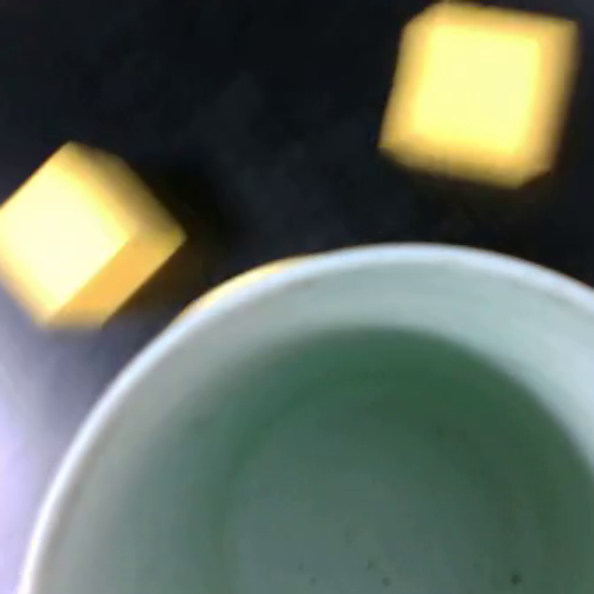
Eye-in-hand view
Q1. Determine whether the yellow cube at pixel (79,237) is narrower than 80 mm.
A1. Yes.

